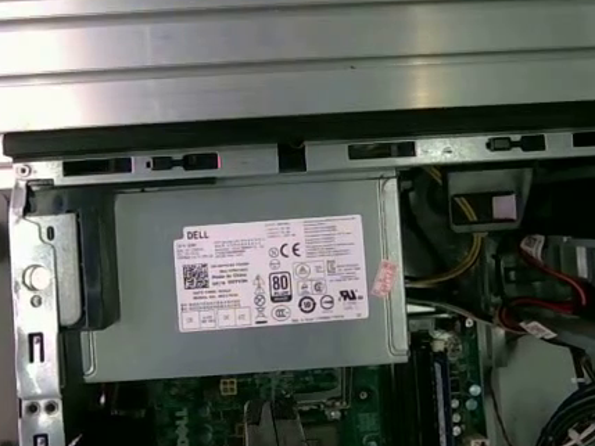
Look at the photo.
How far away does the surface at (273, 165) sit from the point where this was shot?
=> 21.5 cm from the camera.
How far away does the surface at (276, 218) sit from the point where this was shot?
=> 22.4 cm from the camera.
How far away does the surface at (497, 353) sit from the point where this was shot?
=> 39.2 cm from the camera.
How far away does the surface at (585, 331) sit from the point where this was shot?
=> 29.9 cm from the camera.
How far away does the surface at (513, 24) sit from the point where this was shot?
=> 40.6 cm from the camera.
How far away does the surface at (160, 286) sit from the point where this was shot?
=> 21.8 cm from the camera.
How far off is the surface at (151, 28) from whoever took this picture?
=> Estimated at 37.4 cm.
